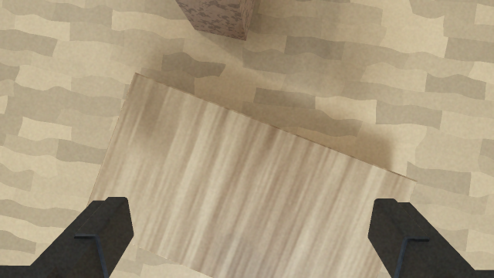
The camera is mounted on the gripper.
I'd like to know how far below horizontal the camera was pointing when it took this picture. 86 deg.
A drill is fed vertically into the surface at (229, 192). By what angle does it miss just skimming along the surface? 90 deg.
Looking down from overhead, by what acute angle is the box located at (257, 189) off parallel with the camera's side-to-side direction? 21 deg.
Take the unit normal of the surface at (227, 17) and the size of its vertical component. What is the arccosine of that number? 90 deg.
